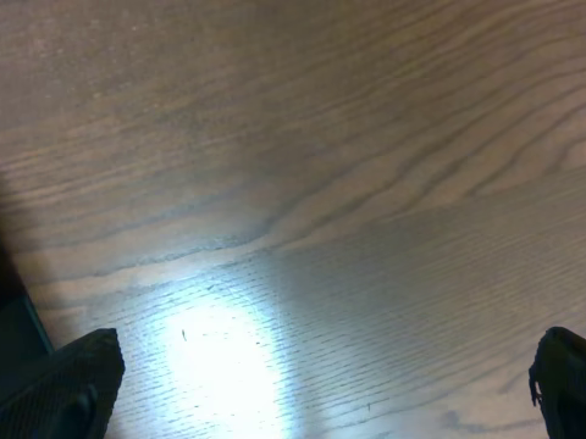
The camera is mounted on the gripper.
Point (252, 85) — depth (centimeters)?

approx. 25.8 centimeters

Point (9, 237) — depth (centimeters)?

approx. 27.0 centimeters

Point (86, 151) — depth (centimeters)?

approx. 26.1 centimeters

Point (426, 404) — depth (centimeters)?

approx. 32.8 centimeters

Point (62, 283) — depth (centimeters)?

approx. 28.0 centimeters

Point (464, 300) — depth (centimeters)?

approx. 30.8 centimeters

